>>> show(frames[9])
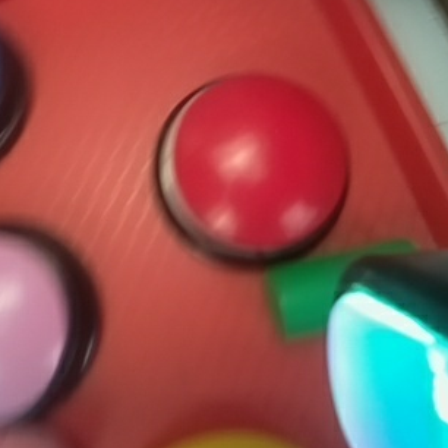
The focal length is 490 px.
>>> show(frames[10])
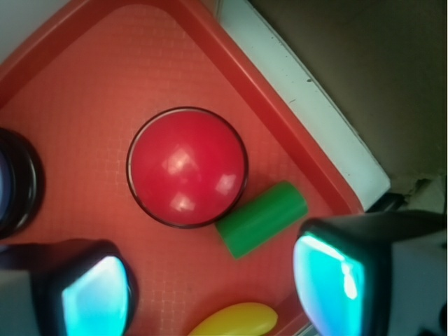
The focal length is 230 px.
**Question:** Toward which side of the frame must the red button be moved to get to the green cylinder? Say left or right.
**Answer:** Right.

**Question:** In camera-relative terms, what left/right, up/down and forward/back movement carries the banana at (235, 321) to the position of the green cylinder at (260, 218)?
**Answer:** 1.6 centimetres right, then 8.0 centimetres up, then 0.8 centimetres back.

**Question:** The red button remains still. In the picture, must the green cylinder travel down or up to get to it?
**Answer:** Up.

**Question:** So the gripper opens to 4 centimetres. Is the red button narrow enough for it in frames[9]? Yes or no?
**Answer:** No.

